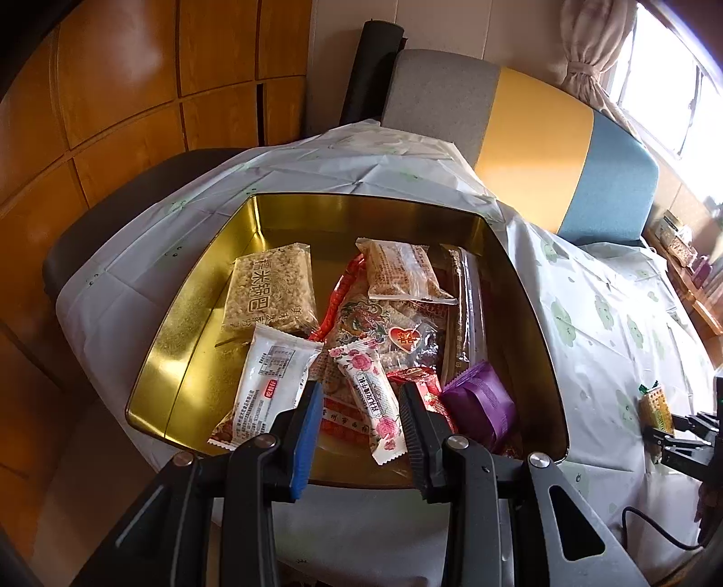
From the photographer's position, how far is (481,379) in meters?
0.169

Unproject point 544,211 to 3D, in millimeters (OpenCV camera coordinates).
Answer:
(663, -375, 781)

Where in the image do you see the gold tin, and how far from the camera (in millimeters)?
(190,361), 198 millimeters

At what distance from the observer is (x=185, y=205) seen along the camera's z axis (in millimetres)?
365

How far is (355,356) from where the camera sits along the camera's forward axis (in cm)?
18.4

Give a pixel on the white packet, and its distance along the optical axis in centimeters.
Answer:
(267, 384), 16.4 centimeters

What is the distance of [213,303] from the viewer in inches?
9.35

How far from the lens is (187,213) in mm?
349

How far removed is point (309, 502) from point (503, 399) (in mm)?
143

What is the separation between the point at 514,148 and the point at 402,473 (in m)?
1.002

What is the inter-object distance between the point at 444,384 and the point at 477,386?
30mm

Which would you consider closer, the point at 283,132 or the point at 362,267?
the point at 362,267

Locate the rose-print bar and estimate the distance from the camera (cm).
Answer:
[371, 398], 16.2 cm

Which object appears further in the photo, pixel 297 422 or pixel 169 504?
pixel 297 422

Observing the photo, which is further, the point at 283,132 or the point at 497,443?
the point at 283,132

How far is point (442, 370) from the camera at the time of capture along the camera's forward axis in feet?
0.644

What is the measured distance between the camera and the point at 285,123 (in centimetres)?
102.9

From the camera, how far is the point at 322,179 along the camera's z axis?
42.0 cm

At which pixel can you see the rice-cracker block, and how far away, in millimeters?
(271, 289), 219 millimeters

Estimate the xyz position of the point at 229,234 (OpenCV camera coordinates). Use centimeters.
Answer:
(-13.1, -8.2, 24.9)

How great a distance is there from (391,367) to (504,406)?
8.4 cm

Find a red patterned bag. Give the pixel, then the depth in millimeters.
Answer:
(375, 325), 212 millimeters

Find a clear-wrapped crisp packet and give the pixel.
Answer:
(402, 271)
